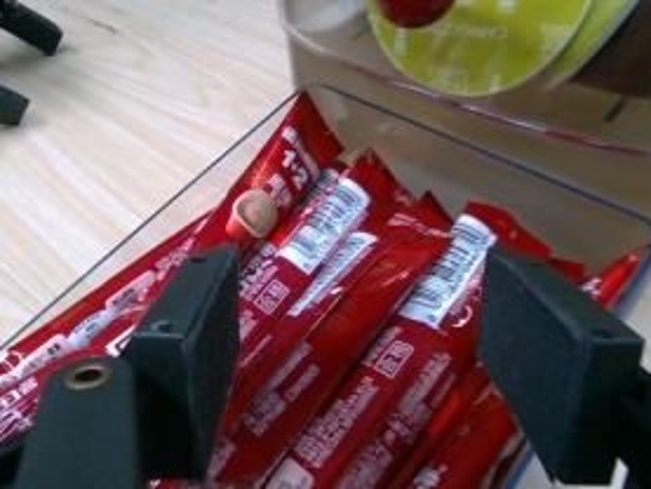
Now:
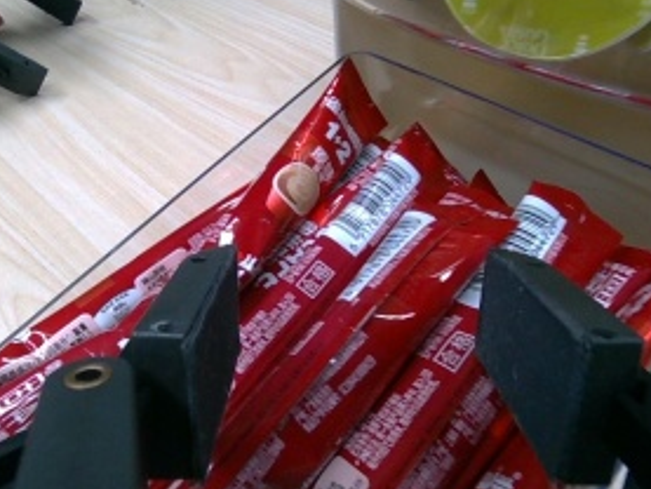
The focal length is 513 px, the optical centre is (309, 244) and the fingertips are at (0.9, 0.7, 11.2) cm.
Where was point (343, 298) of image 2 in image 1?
[290, 314]
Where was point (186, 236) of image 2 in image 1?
[154, 259]
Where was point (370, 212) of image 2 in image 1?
[322, 234]
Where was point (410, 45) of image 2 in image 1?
[358, 80]
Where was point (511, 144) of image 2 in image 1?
[450, 169]
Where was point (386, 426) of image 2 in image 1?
[330, 429]
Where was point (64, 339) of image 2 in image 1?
[39, 358]
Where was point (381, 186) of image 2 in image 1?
[334, 210]
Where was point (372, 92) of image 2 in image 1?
[328, 121]
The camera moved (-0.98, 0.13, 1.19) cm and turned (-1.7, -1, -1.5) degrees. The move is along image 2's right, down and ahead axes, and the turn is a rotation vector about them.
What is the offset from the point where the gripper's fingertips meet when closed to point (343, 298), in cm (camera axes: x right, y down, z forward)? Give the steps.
Same point in image 1: (290, 314)
Lens distortion: small
Corrected for the turn = (290, 314) rotated by (1.7, 1, 1.5) degrees = (297, 298)
Parallax in x = 297 - 343 = -46 px
Pixels from centre = 297 - 309 = -12 px
Depth = (focal length × move right - pixels from centre × move ahead) / parallax = (513 × (-0.98) - (-12) × 1.19) / (-46) = (-502.74 - (-14.28)) / (-46) = -488.46 / (-46) = 10.6 cm
Right of the camera = (x - centre x) × depth / focal length = (343 - 309) × 10.6 / 513 = 0.7 cm
Down from the camera = (y - centre y) × depth / focal length = (298 - 244) × 10.6 / 513 = 1.1 cm
Offset = (right, down, depth) - fingertips = (0.7, 1.1, 10.6) - (0.9, 0.7, 11.2) = (-0.2, 0.4, -0.6) cm
If I closed now, would that point be between the fingertips? yes
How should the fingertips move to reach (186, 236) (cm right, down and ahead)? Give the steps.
Same point in image 1: (154, 259)
Lens distortion: small
Corrected for the turn = (154, 259) rotated by (1.7, 1, 1.5) degrees = (164, 240)
Parallax in x = 164 - 186 = -22 px
Pixels from centre = 164 - 309 = -145 px
Depth = (focal length × move right - pixels from centre × move ahead) / parallax = (513 × (-0.98) - (-145) × 1.19) / (-22) = (-502.74 - (-172.55)) / (-22) = -330.19 / (-22) = 15.0 cm
Right of the camera = (x - centre x) × depth / focal length = (186 - 309) × 15.0 / 513 = -3.6 cm
Down from the camera = (y - centre y) × depth / focal length = (236 - 244) × 15.0 / 513 = -0.2 cm
Offset = (right, down, depth) - fingertips = (-3.6, -0.2, 15.0) - (0.9, 0.7, 11.2) = (-4.5, -0.9, 3.8) cm
If I closed now, would that point be between the fingertips? no
